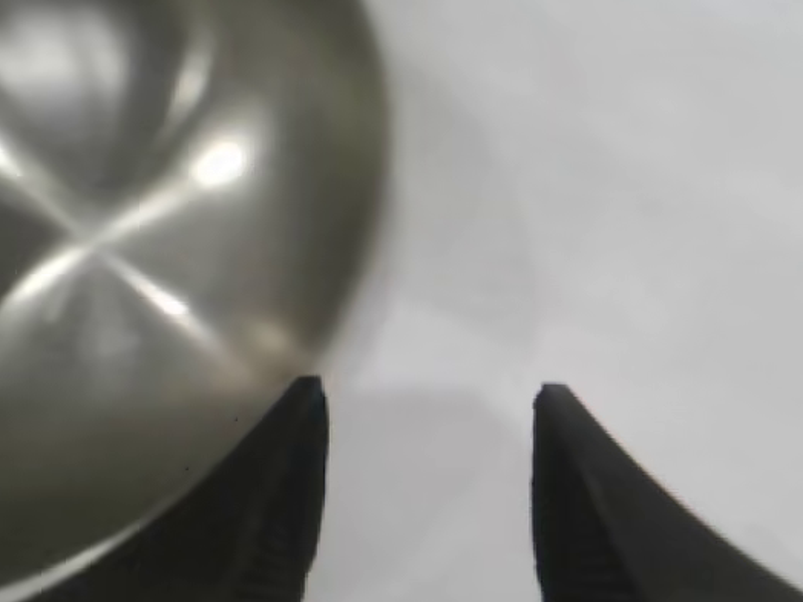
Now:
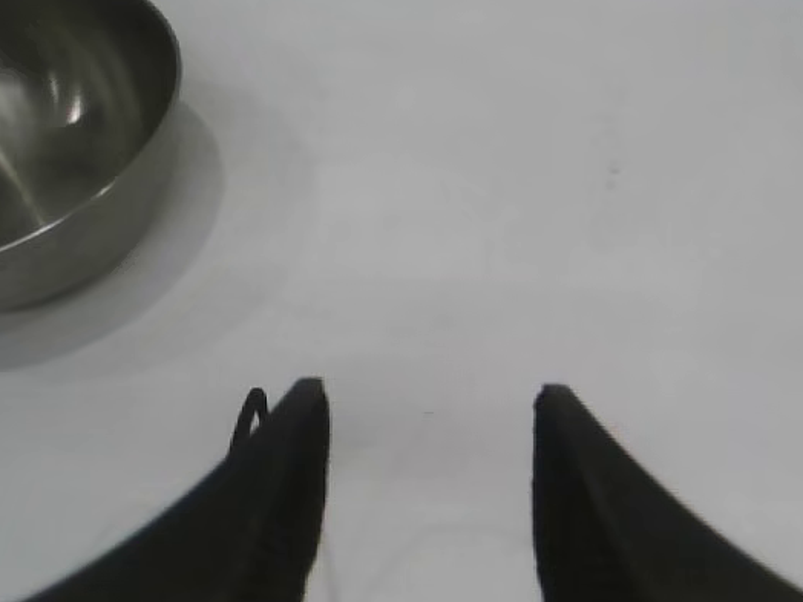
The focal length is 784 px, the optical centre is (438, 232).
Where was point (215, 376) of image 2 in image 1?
out of view
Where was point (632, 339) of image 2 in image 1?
out of view
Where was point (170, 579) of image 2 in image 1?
on the gripper
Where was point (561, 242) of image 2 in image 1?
hidden
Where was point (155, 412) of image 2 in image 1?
out of view
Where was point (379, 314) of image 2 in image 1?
out of view
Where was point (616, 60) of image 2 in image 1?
out of view
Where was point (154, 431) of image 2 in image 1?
out of view
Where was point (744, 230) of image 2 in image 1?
out of view
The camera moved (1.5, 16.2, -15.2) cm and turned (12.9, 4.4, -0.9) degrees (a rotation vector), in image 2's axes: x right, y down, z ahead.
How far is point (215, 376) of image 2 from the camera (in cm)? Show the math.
In image 1: out of view, so can't triangulate
Depth by eye ≈ 34.3 cm
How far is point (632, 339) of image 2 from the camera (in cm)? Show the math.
In image 1: out of view, so can't triangulate
Depth by eye ≈ 35.6 cm
